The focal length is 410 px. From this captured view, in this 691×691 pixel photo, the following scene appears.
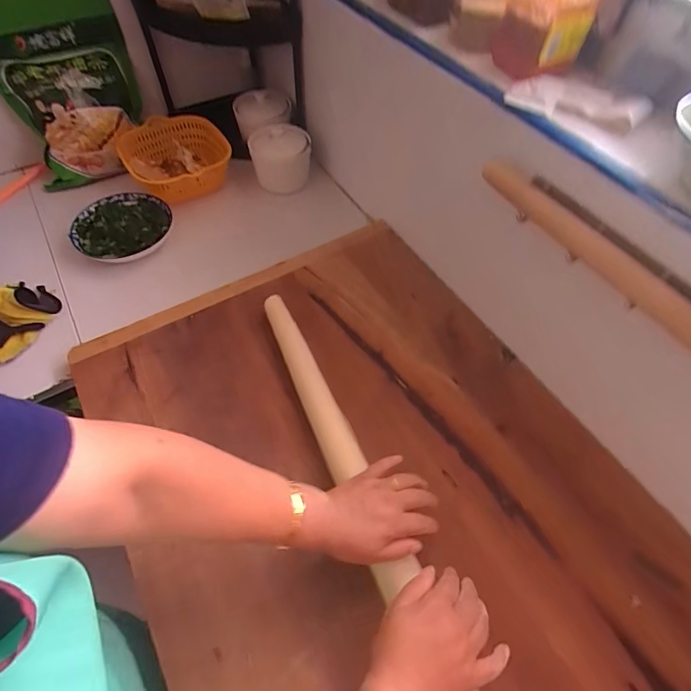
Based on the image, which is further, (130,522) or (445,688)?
(445,688)

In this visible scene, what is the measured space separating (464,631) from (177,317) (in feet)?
1.880

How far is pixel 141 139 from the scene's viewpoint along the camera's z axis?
85.8 centimetres

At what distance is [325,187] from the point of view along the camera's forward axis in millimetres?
890

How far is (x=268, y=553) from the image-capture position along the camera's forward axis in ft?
1.570

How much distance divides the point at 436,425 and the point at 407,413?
4.5 centimetres

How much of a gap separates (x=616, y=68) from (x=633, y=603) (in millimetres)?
605

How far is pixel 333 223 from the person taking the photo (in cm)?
93.3

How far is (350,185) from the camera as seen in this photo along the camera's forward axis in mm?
1157

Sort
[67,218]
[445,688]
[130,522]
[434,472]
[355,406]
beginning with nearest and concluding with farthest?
[130,522] → [445,688] → [434,472] → [355,406] → [67,218]

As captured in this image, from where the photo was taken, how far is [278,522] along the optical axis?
0.372 metres

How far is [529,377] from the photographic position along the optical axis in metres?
0.617

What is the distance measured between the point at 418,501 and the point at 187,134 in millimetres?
866

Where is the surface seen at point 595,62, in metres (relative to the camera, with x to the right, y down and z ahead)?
(0.287, -0.325, 0.467)

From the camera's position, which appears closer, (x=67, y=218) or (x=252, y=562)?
(x=252, y=562)

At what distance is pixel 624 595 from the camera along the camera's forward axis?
466mm

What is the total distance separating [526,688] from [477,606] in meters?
0.119

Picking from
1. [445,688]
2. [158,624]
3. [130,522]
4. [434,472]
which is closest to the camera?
[130,522]

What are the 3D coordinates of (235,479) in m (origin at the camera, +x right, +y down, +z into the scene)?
(-0.095, 0.115, 0.350)

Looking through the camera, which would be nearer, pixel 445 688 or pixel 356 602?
pixel 445 688

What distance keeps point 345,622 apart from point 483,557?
17.7 cm

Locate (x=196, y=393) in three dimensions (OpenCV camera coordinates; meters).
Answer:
(-0.217, 0.071, 0.593)

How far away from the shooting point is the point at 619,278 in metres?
0.424
